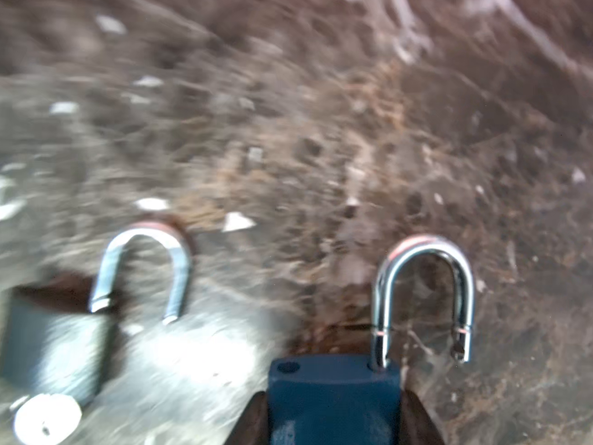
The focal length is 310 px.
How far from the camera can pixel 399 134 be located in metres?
0.096

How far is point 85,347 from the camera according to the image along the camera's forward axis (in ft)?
0.336

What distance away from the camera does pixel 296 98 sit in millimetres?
99

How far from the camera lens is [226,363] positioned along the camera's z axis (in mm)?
108

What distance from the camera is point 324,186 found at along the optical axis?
0.100 metres

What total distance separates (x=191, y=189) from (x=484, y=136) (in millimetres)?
96

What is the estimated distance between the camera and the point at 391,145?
0.316 feet

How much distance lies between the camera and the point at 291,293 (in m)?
0.103

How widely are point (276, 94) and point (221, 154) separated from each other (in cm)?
2.5

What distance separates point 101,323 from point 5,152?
0.204 ft

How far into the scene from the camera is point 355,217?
9.9cm

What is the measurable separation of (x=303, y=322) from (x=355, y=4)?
96 mm

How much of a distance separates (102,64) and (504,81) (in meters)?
0.127

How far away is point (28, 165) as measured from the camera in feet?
0.367

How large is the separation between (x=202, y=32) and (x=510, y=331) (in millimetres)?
135

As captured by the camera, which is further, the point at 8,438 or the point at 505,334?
the point at 8,438

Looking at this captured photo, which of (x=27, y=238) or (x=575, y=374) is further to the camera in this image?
(x=27, y=238)

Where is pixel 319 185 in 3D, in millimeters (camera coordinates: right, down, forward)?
(8, -11, 100)

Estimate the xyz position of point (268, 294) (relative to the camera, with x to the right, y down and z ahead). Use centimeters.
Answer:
(-0.9, 2.3, 10.4)

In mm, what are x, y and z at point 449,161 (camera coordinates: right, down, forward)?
(50, -18, 94)
